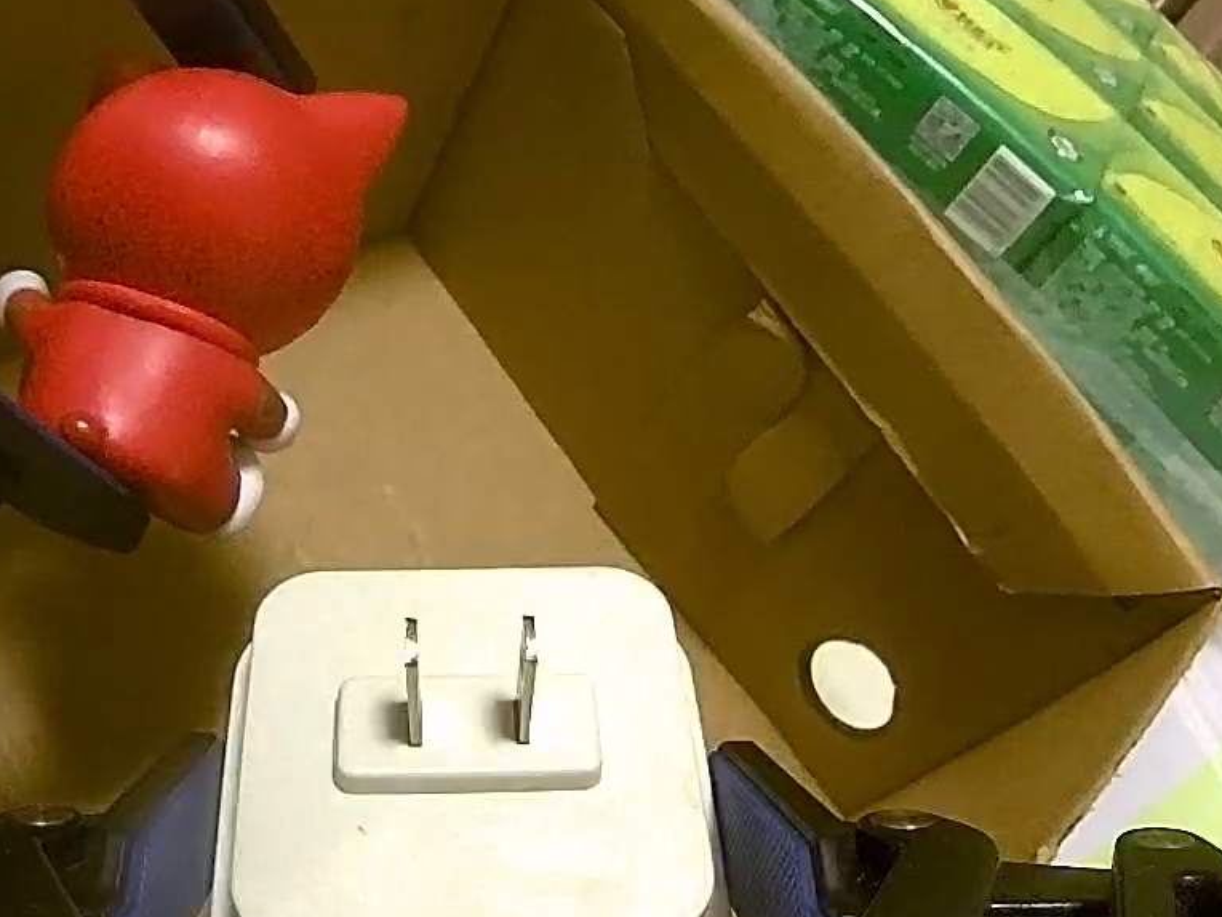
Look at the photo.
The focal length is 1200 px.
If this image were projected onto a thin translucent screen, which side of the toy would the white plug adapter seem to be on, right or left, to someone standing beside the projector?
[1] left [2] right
2
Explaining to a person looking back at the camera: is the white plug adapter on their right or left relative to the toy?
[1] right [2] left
2
